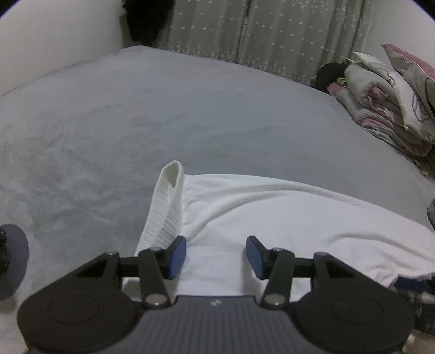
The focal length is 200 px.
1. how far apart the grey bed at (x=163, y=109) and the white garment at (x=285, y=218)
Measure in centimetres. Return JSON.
{"estimate_cm": 30.8}
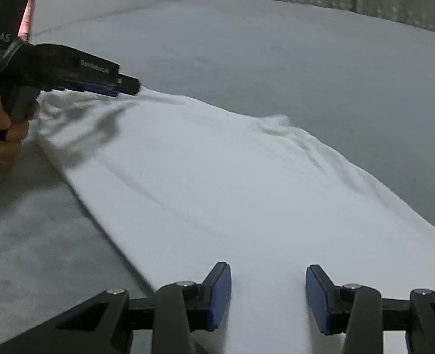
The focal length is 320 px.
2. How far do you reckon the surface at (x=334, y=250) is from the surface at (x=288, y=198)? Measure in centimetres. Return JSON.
{"estimate_cm": 5.4}
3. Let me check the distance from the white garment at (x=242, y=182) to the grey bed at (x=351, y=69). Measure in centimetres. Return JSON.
{"estimate_cm": 37.1}
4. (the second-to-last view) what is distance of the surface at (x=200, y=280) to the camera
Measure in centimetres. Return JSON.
{"estimate_cm": 14.8}
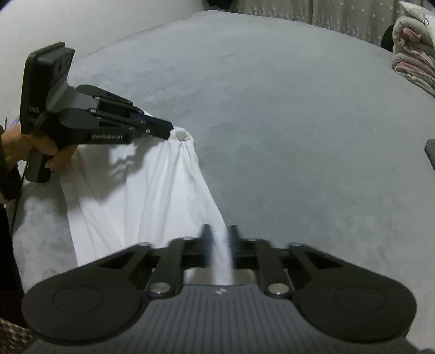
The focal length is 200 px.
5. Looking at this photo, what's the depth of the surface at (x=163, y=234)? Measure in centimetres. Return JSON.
{"estimate_cm": 15.0}
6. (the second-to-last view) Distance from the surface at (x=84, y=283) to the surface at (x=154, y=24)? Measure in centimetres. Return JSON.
{"estimate_cm": 86.8}
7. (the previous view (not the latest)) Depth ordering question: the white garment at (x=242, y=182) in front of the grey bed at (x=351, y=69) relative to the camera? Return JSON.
{"estimate": true}
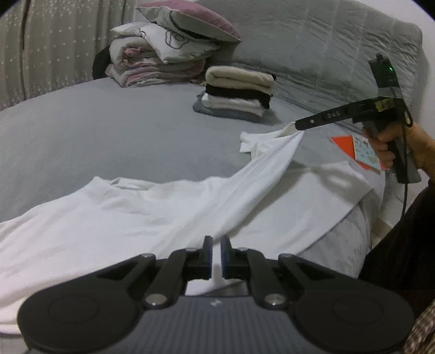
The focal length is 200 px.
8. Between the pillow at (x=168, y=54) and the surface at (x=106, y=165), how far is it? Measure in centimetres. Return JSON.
{"estimate_cm": 77.2}
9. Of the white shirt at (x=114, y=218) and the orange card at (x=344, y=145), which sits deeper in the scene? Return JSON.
{"estimate": "orange card"}
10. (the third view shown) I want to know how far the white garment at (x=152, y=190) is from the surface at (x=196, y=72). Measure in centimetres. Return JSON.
{"estimate_cm": 34.3}
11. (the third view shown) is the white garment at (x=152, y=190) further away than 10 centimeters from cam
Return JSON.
{"estimate": true}
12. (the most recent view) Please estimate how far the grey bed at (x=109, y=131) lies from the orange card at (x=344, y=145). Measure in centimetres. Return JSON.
{"estimate_cm": 62.5}
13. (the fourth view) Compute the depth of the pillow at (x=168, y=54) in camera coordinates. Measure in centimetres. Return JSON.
{"estimate_cm": 77.6}
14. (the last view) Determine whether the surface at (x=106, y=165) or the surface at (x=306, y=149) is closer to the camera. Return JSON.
{"estimate": "surface at (x=106, y=165)"}
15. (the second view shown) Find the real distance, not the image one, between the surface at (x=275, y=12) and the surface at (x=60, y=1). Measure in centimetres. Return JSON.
{"estimate_cm": 138.2}
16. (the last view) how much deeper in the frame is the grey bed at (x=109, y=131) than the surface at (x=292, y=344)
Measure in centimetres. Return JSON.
{"estimate_cm": 35.9}
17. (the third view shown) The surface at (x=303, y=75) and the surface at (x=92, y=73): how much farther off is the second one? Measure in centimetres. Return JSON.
{"estimate_cm": 19.1}
